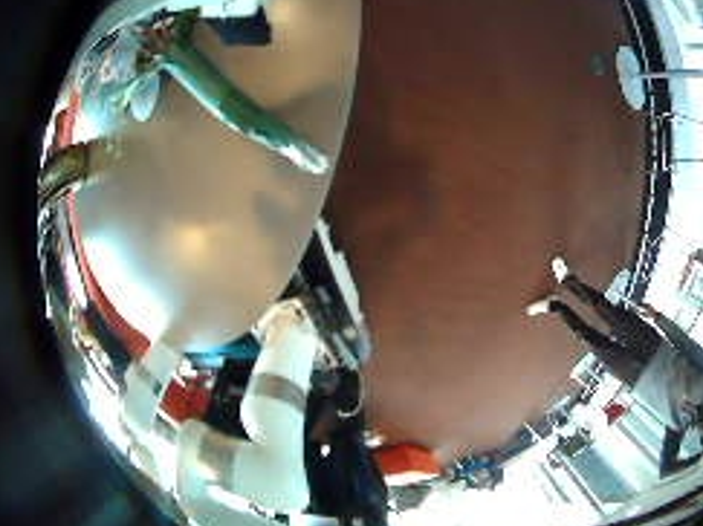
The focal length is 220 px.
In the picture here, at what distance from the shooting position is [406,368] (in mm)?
1607

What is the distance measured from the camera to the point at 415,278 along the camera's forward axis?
4.047ft

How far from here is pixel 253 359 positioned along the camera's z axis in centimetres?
51.6

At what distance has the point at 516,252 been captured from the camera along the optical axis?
1119 millimetres

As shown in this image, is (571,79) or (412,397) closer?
(571,79)

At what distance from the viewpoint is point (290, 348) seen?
39.4 centimetres

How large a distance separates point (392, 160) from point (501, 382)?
2.376 m

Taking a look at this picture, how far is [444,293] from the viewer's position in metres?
1.273

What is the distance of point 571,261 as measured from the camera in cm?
112.2

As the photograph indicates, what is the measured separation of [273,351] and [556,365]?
3.087 meters

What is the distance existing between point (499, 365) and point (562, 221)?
1429 millimetres

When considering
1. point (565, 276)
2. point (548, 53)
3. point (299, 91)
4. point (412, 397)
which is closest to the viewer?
point (299, 91)

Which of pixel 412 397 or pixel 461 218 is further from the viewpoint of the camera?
pixel 412 397

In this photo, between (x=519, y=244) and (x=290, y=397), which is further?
(x=519, y=244)

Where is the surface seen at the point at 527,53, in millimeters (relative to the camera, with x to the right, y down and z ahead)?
(885, -1166, 553)

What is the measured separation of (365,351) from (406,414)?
1528 millimetres

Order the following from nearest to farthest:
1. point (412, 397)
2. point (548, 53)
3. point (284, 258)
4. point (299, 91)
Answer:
point (299, 91) → point (284, 258) → point (548, 53) → point (412, 397)

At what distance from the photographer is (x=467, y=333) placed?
4.701ft

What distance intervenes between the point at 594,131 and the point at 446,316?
1.739 meters

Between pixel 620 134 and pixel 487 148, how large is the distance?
1408 millimetres

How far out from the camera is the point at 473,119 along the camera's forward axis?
0.809m

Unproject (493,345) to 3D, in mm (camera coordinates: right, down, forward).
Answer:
(1090, 740, 1503)

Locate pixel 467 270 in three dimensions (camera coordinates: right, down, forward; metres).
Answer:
(0.685, 0.065, 1.192)
